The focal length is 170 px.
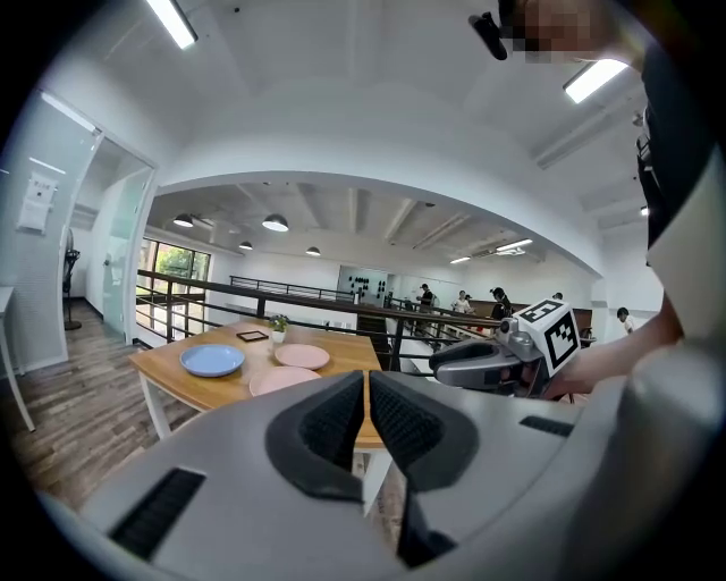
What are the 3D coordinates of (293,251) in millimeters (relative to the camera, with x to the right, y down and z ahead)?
(-2724, -1513, 6212)

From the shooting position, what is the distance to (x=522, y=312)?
0.662 ft

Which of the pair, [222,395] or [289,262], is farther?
[289,262]

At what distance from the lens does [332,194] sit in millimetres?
4236

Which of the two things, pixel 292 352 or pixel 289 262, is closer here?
pixel 292 352

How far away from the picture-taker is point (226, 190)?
3.427m

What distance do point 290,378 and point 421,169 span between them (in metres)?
1.952

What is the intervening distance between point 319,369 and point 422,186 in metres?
1.711

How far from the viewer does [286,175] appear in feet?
4.639

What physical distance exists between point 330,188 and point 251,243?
164.30 inches

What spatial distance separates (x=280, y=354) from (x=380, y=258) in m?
6.074

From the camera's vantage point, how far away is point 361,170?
4.578 feet

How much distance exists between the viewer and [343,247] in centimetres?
639.3

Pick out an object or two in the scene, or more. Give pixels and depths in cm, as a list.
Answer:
- blue plate [213, 360]: 52.0 cm
- small potted plant [278, 329]: 88.4 cm

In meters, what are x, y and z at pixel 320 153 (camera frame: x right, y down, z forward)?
(-0.421, -1.320, 1.364)

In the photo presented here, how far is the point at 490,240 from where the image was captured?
4580 mm

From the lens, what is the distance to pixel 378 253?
6.495 metres

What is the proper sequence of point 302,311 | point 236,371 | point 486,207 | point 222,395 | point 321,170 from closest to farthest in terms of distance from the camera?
point 222,395, point 236,371, point 321,170, point 486,207, point 302,311
